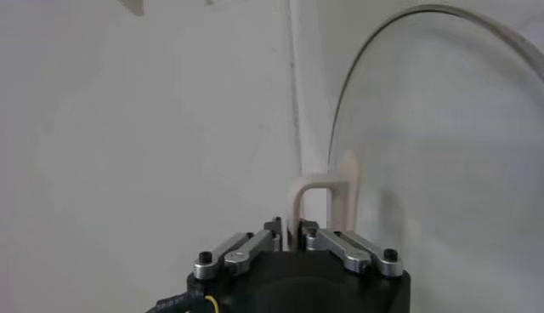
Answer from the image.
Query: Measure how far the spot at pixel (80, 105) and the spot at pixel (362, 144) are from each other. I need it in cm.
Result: 47.4
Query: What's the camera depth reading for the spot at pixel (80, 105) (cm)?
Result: 47.5
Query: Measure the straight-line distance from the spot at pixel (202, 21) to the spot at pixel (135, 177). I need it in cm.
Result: 30.2
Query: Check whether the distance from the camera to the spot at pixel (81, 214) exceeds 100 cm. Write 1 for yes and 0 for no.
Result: 0
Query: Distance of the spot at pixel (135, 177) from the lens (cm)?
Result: 51.4
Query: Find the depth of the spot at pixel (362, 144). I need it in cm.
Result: 26.6
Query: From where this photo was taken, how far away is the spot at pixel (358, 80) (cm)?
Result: 25.8
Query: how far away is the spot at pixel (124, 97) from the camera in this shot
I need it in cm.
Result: 48.2
